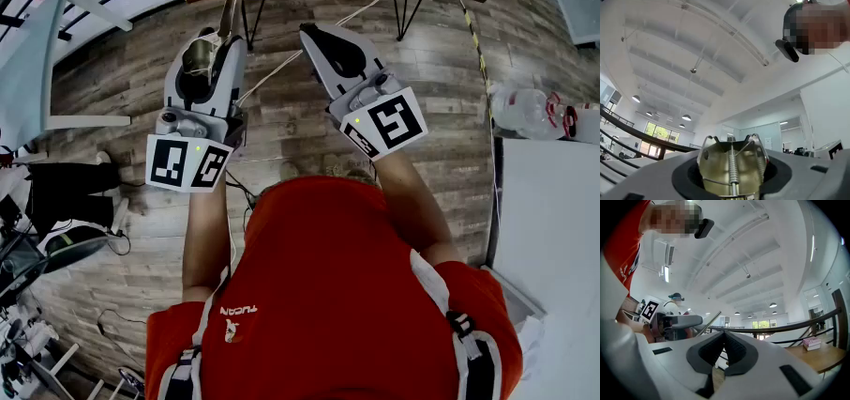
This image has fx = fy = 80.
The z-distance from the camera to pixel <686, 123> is 657 centimetres.
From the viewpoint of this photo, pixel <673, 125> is 595 centimetres away.
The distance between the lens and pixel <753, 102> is 221 centimetres.
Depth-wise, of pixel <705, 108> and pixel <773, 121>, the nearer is pixel <773, 121>.
